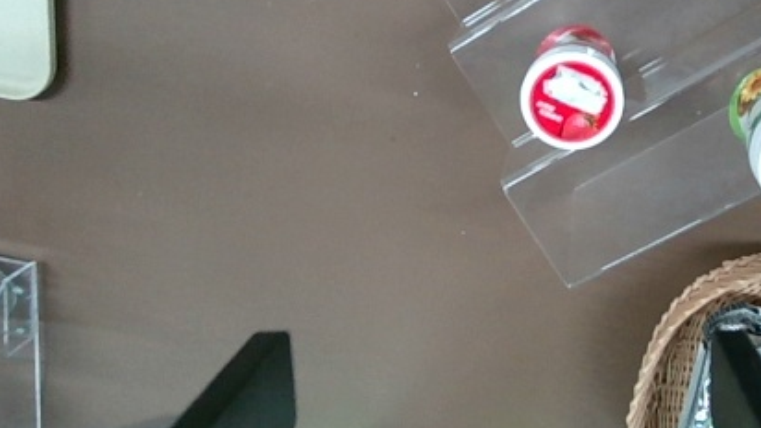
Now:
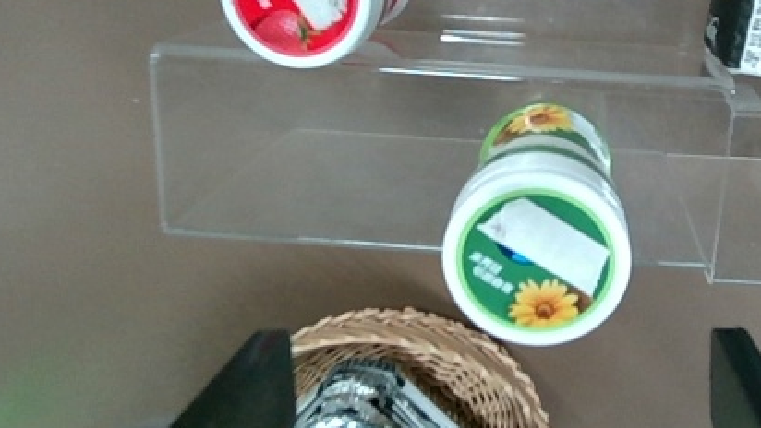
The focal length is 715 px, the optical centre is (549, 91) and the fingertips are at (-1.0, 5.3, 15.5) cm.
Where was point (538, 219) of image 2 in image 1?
out of view
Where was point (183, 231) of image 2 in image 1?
[579, 281]
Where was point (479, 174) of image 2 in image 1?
[754, 137]
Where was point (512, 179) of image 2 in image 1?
out of view
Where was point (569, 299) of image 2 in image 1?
out of view
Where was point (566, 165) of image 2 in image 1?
out of view
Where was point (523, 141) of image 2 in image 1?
out of view
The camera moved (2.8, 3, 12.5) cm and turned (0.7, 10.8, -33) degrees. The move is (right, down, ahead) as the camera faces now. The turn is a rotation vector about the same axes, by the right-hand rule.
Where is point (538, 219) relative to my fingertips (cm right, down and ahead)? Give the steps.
Same point in image 1: out of view, so can't triangulate
Depth ≈ 20.1 cm
Right of the camera = (x − centre x) × depth / focal length = (538 − 549) × 20.1 / 715 = -0.3 cm
Down from the camera = (y − centre y) × depth / focal length = (219 − 91) × 20.1 / 715 = 3.6 cm
Offset = (right, down, depth) − fingertips = (-0.3, 3.6, 20.1) − (-1.0, 5.3, 15.5) = (0.7, -1.7, 4.6) cm
If I closed now, would that point be between the fingertips? no
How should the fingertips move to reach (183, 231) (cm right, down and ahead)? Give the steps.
Same point in image 1: (579, 281)
Lens distortion: small
With the camera's turn undone = (579, 281) rotated by (-0.7, -10.8, 33) degrees = (336, 241)
Shift in x = 336 − 183 = 153 px
Pixels from centre = 336 − 549 = -213 px
Depth = (focal length × move right − pixels from centre × move ahead) / shift = (715 × 2.8 − (-213) × 12.5) / 153 = (2002 − (-2662.5)) / 153 = 4664.5 / 153 = 30.5 cm
Right of the camera ≈ -15.8 cm
Down from the camera ≈ 6.1 cm
Offset = (right, down, depth) − fingertips = (-15.8, 6.1, 30.5) − (-1.0, 5.3, 15.5) = (-14.8, 0.8, 15.0) cm
If I closed now, would that point be between the fingertips? no
